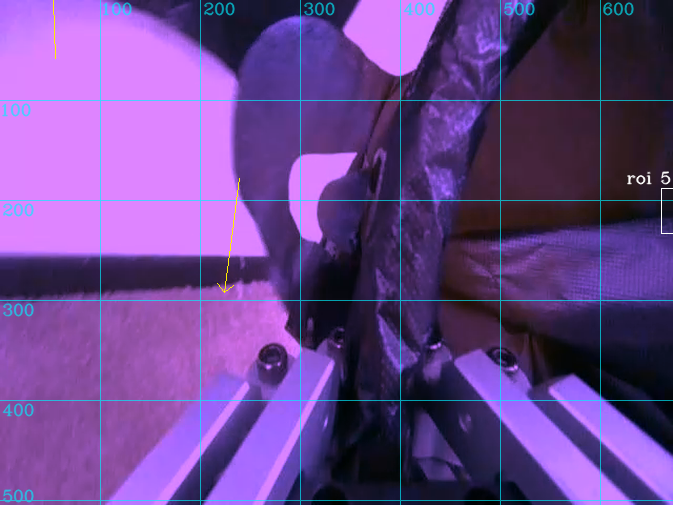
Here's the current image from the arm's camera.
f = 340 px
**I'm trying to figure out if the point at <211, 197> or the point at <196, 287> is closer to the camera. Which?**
the point at <211, 197>

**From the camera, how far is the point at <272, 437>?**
about 6.7cm

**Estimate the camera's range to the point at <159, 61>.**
about 32.4cm

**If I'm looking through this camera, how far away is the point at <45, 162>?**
about 32.6cm

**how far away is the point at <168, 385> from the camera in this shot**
about 46.1cm

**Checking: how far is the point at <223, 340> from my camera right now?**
about 55.5cm

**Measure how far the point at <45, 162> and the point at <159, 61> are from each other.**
about 13.2cm

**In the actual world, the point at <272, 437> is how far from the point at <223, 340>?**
about 52.2cm

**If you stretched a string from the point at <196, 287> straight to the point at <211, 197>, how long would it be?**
about 15.8cm

